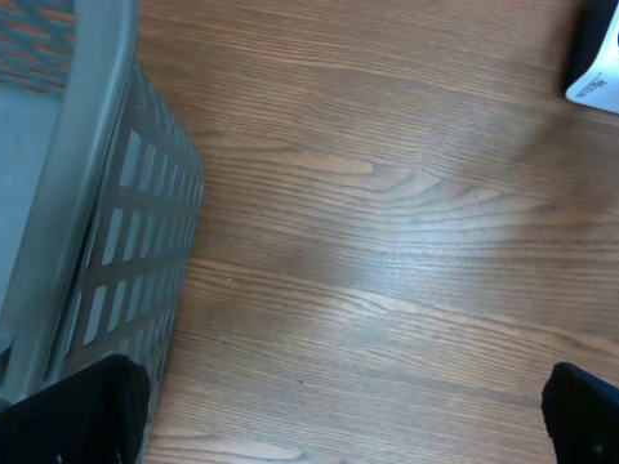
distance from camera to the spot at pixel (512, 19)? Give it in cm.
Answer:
Maybe 40.3 centimetres.
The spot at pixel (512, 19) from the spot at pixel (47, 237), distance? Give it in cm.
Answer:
Around 44.9 centimetres.
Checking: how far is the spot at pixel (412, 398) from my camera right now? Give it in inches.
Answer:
The camera is 15.7 inches from the spot at pixel (412, 398).
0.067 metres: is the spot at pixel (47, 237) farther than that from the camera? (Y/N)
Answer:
Y
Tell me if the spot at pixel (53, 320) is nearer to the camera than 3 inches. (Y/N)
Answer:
N
